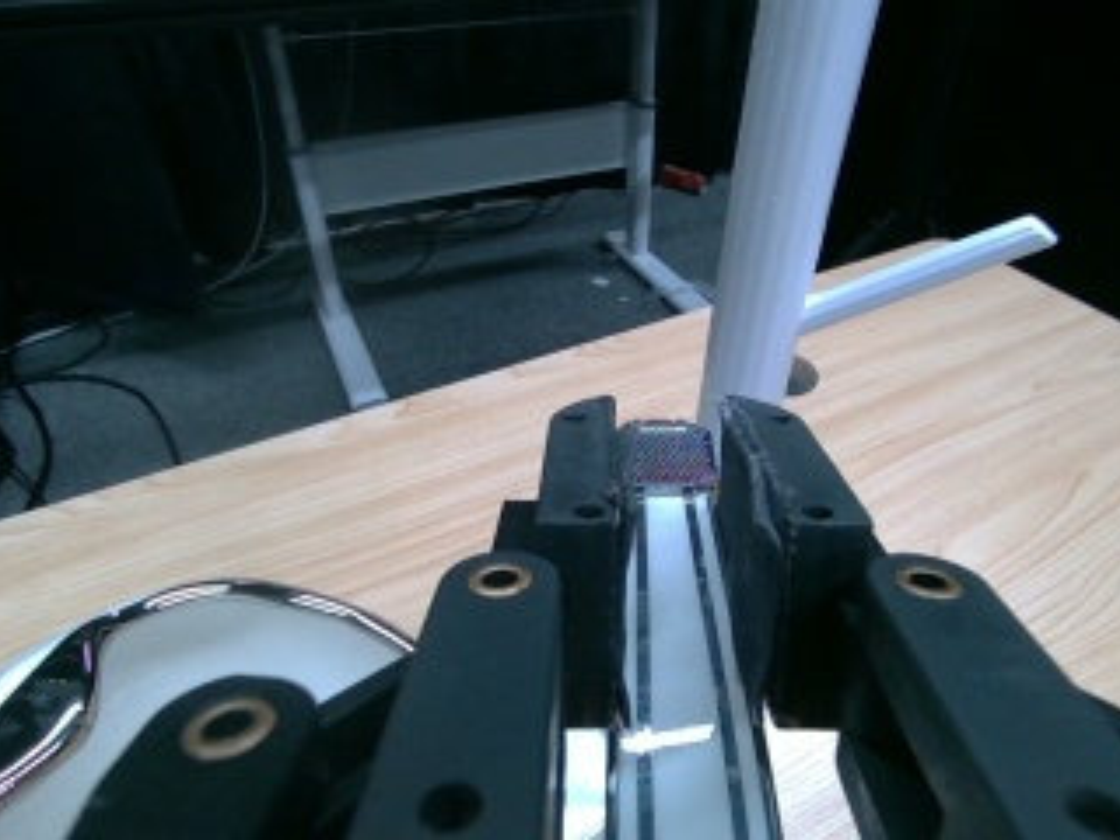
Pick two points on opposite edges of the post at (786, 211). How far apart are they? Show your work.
Physical size ≈ 1.9 cm
Edges: (728, 202), (825, 218)
Size in pixels = √((825 - 728)² + (218 - 202)²) = 98 px
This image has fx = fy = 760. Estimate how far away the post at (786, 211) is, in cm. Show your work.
Distance = focal length · physical size / size in pixels = 760 · 1.9 / 98 = 14.7 cm
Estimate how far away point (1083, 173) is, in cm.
112.3
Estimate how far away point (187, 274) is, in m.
1.418
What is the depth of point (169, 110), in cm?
150.7
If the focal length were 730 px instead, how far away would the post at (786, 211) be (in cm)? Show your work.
Distance = focal length · physical size / size in pixels = 730 · 1.9 / 98 = 14.2 cm
